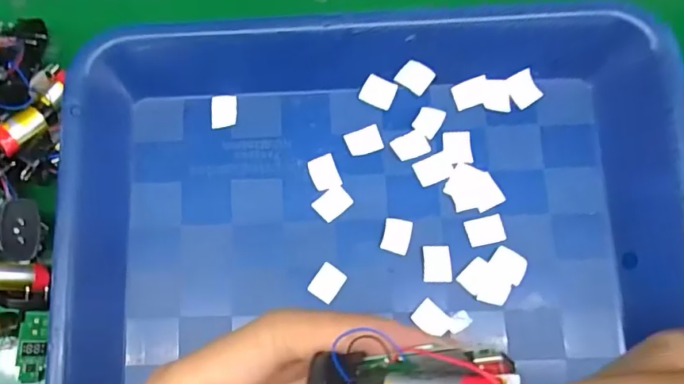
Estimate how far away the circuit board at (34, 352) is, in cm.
28.2
